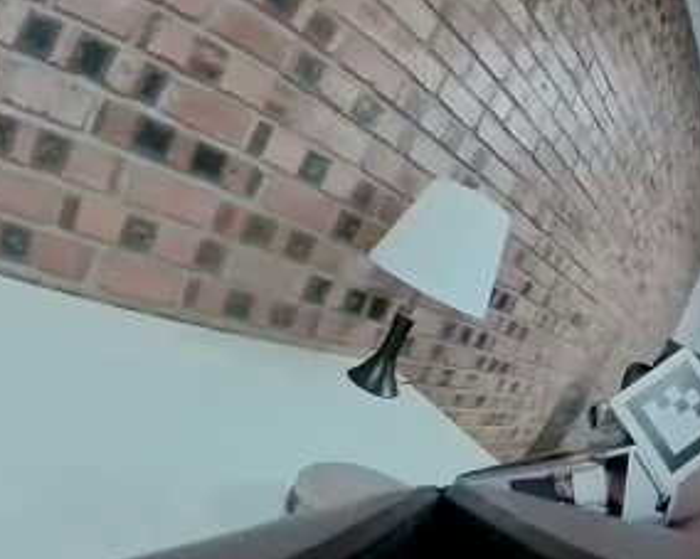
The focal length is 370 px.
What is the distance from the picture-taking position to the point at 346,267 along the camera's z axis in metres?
0.651

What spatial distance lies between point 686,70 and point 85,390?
76.97 inches

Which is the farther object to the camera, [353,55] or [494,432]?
[494,432]

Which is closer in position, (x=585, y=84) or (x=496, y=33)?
(x=496, y=33)

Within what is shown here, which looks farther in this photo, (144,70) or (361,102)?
(361,102)

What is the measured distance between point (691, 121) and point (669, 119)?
1.021 ft

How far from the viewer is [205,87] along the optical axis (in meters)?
0.457

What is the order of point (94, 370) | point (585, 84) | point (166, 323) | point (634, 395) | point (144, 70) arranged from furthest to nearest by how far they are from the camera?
point (585, 84)
point (166, 323)
point (144, 70)
point (94, 370)
point (634, 395)

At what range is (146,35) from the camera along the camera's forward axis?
0.401 meters

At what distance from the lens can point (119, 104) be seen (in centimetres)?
41.8

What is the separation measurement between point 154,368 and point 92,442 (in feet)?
0.476

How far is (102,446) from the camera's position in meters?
0.271

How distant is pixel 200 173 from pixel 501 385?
979 millimetres

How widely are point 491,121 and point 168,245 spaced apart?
61.9 centimetres

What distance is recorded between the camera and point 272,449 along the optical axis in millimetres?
371

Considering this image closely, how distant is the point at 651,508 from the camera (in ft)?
0.474

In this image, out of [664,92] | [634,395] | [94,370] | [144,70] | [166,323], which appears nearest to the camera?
[634,395]

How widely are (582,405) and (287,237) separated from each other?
1665mm

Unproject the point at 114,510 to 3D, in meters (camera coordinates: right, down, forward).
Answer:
(-0.171, 0.157, 0.222)

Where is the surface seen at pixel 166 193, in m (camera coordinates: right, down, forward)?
(-0.245, -0.114, 0.482)

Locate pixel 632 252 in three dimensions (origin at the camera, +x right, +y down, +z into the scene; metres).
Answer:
(1.114, -0.121, 1.217)

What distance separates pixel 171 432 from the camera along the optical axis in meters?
0.329

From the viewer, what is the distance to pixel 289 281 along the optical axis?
0.612 meters
